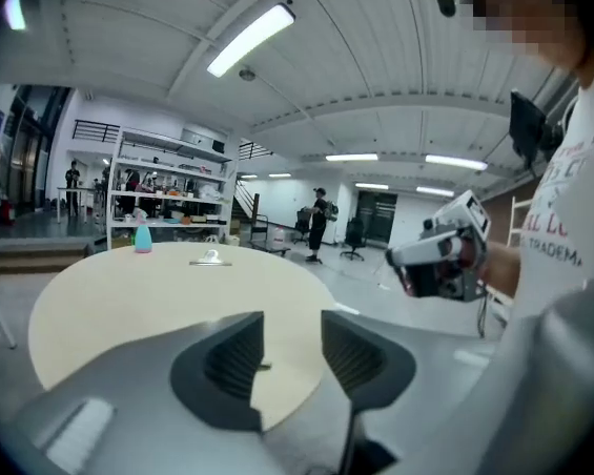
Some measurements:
direct distance point (382,286)–point (195,208) (meters) = 3.7
depth at point (260,285) (meters) = 0.5
viewer distance to point (382,146) (meters) = 3.0
